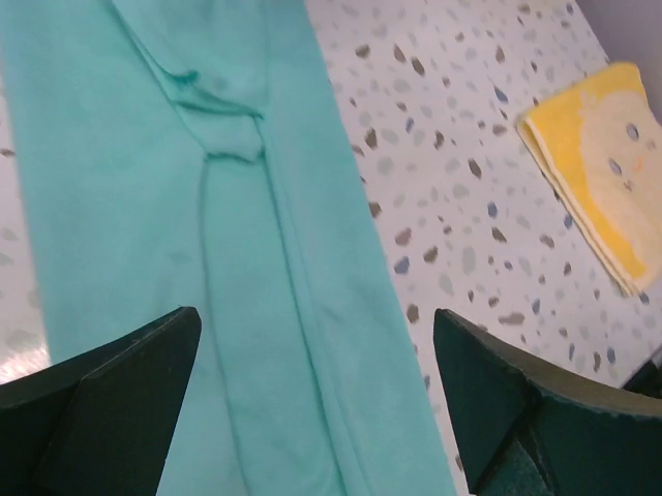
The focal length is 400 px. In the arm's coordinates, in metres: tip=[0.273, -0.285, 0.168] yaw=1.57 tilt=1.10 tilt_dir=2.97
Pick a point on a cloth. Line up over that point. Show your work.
Cloth: pixel (189, 178)
Going straight down, the gripper lands at: (256, 331)
Error right in the image ≈ -0.056 m
Error up in the image ≈ 0.115 m
Image right, in the arm's axes = (cos(yaw), sin(yaw)) = (cos(1.57), sin(1.57)) = (0.001, 1.000)
Image up, in the arm's axes = (-sin(yaw), cos(yaw)) = (-1.000, 0.001)
Move = error right * image right + error up * image up = -0.056 * (0.001, 1.000) + 0.115 * (-1.000, 0.001) = (-0.115, -0.056) m
Goal = tip + move = (0.273, -0.285) + (-0.115, -0.056) = (0.158, -0.341) m
Distance to move = sqrt((-0.115)^2 + (-0.056)^2) = 0.128 m
Lined up to begin with (within 0.02 m)? 0.128 >= 0.02, so no
